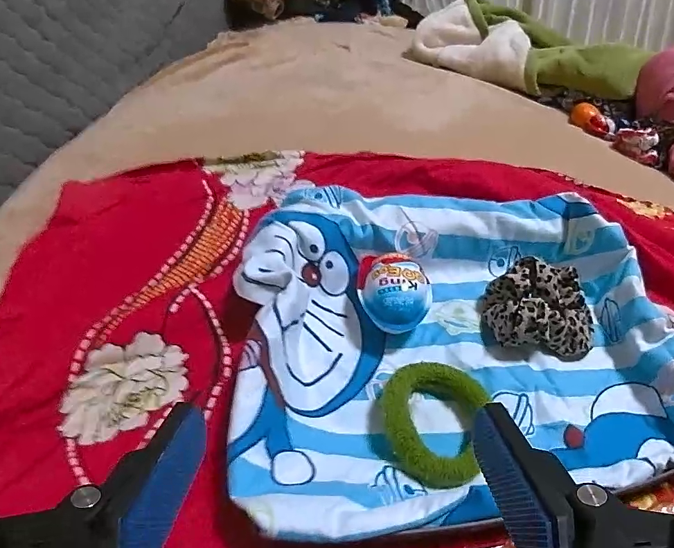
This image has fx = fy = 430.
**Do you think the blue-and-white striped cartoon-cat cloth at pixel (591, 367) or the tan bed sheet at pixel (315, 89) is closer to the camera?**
The blue-and-white striped cartoon-cat cloth

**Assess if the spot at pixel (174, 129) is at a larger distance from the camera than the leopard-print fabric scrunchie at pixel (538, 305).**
Yes

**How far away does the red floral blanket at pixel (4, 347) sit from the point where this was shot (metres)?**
0.254 metres

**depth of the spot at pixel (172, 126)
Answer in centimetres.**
61.0 centimetres

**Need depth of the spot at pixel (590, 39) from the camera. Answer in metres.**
2.029 metres

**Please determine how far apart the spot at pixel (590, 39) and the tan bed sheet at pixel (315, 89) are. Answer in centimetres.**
235.5 centimetres

